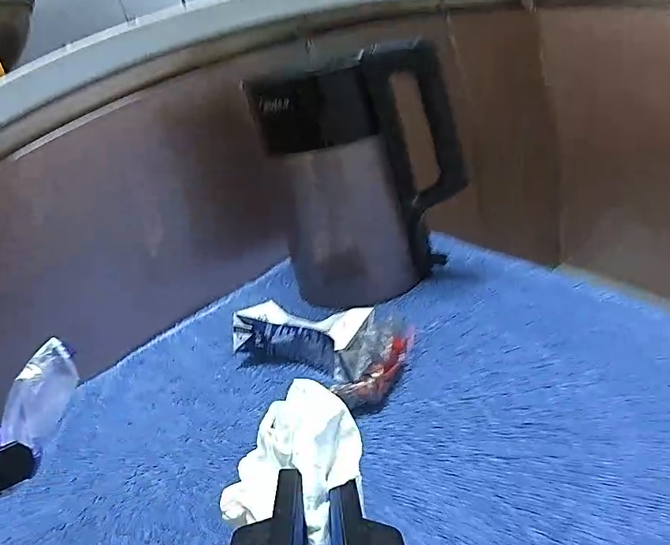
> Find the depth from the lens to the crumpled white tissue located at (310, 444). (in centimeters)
13.5 cm.
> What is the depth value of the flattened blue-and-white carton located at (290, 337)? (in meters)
0.415 m.
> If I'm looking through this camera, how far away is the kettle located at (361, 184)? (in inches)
17.2 in.
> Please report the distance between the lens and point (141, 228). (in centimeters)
50.9 cm.
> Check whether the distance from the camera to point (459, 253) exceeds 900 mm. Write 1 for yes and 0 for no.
0
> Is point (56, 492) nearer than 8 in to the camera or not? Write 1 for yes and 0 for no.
0
